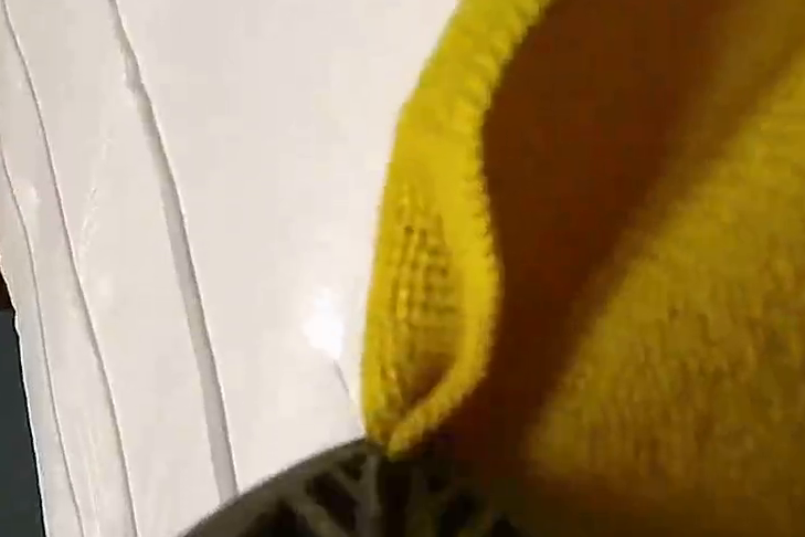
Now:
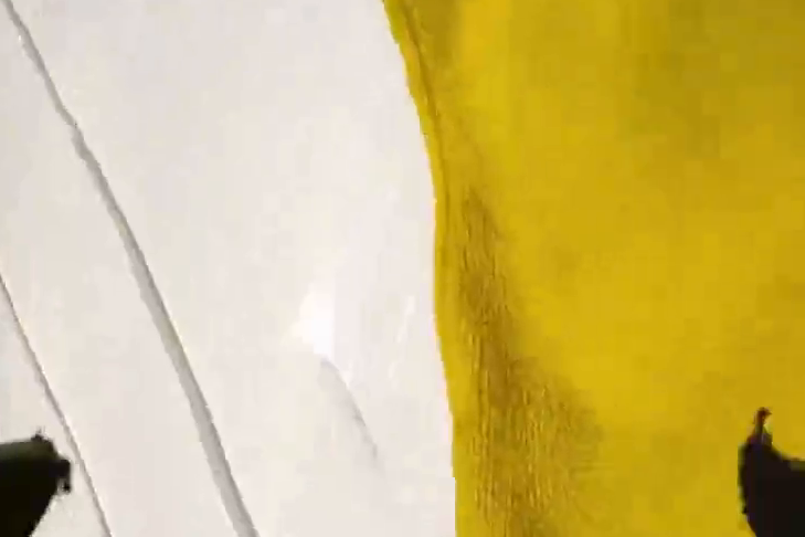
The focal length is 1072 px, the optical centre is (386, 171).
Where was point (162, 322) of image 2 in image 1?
[190, 276]
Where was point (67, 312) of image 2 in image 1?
[112, 248]
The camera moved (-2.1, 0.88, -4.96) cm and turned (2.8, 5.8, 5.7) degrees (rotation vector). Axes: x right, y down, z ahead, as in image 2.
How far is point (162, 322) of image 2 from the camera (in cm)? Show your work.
Match in image 1: (190, 276)
Lens distortion: small
With the camera's turn undone = (190, 276) rotated by (-2.8, -5.8, -5.7) degrees = (88, 357)
Parallax in x = 88 - 162 = -74 px
Pixels from centre = 88 - 386 = -298 px
Depth = (focal length * move right - pixels from centre * move ahead) / parallax = (1072 * (-2.1) - (-298) * (-4.96)) / (-74) = (-2251.2 - 1478.08) / (-74) = -3729.28 / (-74) = 50.4 cm
